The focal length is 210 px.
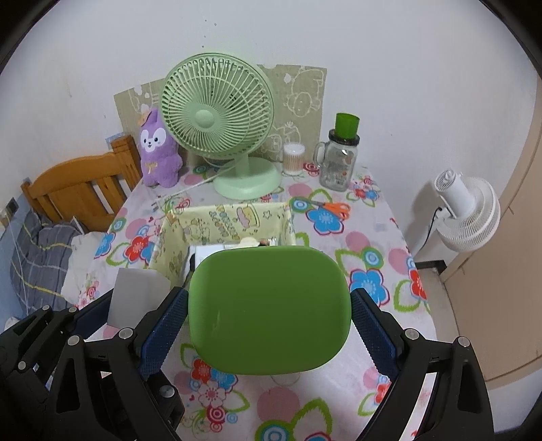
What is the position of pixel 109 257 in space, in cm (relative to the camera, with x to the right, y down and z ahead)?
(-35.8, 5.7, 36.4)

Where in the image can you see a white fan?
[467, 214]

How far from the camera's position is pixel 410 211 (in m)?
0.731

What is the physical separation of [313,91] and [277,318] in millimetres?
531

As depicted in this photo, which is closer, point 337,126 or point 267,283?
point 267,283

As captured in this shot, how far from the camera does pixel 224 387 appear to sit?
0.225m

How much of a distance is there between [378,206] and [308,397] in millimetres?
432

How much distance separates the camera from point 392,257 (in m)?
0.361

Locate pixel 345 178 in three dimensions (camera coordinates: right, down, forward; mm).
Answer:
(176, -126, 455)

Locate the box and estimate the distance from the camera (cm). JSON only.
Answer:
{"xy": [224, 220], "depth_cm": 33.0}

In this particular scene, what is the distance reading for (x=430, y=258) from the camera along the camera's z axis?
3.478 ft

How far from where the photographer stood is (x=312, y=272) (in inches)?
4.38

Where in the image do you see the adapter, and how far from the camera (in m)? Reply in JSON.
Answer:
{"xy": [136, 294], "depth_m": 0.114}

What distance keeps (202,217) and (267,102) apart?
212 millimetres

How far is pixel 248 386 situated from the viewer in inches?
8.92

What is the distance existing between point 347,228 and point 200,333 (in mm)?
376

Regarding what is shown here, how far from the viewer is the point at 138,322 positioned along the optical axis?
0.343 feet

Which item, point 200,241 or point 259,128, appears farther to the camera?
point 200,241

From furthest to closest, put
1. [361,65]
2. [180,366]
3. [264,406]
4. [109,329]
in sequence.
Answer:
[361,65], [109,329], [180,366], [264,406]

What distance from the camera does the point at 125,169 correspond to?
0.538 meters
